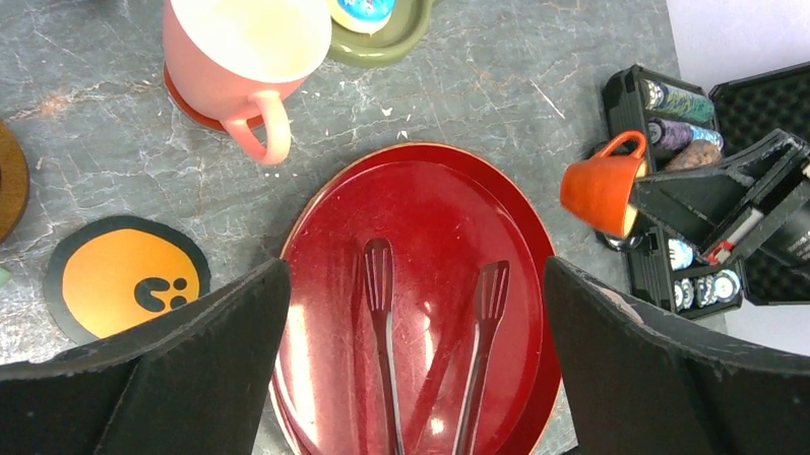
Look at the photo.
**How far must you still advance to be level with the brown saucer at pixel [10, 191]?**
7.8 cm

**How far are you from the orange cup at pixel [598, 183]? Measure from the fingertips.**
24.4 cm

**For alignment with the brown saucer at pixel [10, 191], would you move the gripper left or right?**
left

